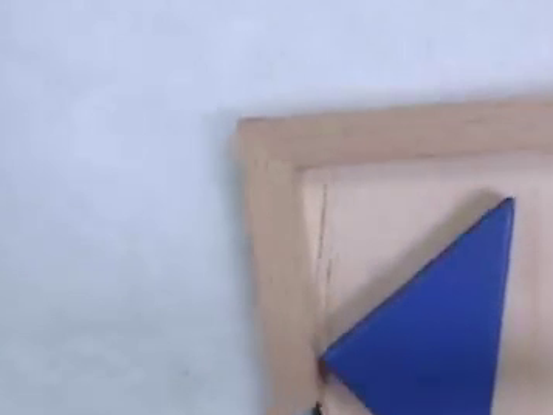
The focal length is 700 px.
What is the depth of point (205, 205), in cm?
14.8
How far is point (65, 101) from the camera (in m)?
0.151
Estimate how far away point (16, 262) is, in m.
0.158
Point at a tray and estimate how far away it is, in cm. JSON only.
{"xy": [276, 246], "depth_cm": 14.9}
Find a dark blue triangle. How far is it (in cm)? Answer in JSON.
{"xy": [436, 356], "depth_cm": 15.3}
